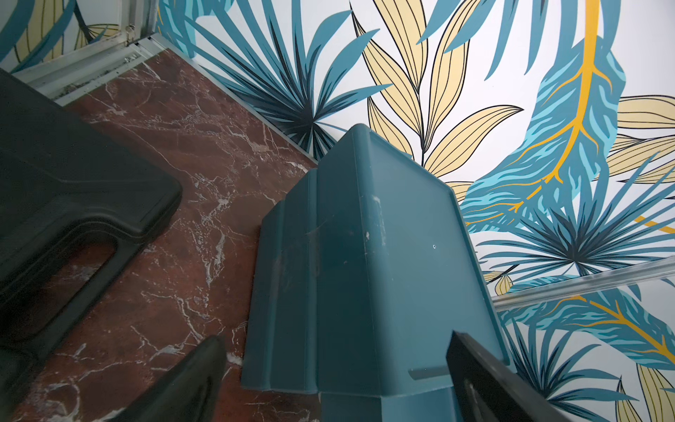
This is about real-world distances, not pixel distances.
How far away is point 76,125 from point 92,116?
0.308ft

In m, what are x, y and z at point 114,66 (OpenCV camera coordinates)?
(-0.312, -0.187, 0.329)

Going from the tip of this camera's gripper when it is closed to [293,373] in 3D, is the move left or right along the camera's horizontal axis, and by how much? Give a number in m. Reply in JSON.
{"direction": "left", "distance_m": 0.035}

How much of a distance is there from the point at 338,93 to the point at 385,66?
94mm

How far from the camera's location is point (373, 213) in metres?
0.181

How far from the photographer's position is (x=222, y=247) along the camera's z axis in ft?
1.050

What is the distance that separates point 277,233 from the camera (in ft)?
0.979

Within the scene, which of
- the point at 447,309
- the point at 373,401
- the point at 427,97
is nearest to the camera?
the point at 373,401

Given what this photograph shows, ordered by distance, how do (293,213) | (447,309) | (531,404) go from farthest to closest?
(293,213)
(447,309)
(531,404)

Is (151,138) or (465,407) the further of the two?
(151,138)

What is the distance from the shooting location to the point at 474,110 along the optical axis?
436mm

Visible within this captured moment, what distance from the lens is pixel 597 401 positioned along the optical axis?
597mm

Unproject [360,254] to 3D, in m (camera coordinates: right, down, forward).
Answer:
(0.017, 0.030, 0.170)

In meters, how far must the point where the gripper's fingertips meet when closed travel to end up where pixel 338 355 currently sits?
0.077

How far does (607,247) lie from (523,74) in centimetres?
55.8

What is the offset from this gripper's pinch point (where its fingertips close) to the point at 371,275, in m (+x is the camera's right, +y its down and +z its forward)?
(0.023, -0.009, 0.063)

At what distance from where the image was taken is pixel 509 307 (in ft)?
2.769

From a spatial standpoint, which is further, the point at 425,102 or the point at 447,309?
the point at 425,102

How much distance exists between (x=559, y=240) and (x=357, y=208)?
2.407ft

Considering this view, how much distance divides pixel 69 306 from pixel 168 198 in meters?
0.107

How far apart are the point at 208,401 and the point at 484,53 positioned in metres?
0.501

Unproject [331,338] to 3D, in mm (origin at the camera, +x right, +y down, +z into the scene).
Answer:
(-4, 86, 170)

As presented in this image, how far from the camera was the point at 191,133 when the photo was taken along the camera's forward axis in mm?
359

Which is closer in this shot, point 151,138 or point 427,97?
point 151,138

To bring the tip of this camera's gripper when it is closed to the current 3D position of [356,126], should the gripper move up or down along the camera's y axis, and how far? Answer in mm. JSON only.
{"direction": "up", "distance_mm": 126}

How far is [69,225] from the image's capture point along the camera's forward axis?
18.9cm

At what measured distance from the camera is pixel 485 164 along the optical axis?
0.508 m
